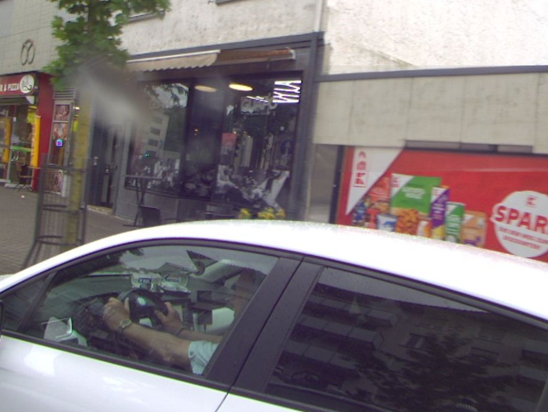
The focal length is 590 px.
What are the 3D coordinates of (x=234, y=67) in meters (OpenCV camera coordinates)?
(-0.79, -2.60, 11.60)

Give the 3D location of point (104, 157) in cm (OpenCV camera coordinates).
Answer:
(-451, -123, 1563)

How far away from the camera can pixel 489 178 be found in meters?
7.62

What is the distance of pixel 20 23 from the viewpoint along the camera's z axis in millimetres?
19180

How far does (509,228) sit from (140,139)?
9.01m

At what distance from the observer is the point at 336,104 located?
10.3 m

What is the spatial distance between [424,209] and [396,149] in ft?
3.16

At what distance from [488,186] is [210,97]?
32.4 feet

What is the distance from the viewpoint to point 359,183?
9171mm

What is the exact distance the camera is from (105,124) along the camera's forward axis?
1551 centimetres

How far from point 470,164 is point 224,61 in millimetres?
5811

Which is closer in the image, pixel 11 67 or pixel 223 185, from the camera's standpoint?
pixel 223 185

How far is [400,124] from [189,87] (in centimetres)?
797

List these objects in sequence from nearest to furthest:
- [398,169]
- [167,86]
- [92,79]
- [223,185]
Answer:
[92,79] < [398,169] < [223,185] < [167,86]

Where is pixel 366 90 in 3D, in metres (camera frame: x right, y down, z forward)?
(1.42, -1.70, 9.16)

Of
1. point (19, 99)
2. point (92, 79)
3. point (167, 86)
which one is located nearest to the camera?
point (92, 79)

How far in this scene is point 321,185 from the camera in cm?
988

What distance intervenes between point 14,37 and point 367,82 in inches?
586

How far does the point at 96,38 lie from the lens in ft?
20.7

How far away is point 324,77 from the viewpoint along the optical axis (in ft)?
32.8

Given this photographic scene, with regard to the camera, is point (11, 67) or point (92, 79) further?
point (11, 67)

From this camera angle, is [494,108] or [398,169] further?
[398,169]

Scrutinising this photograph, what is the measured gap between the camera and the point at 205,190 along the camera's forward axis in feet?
43.2
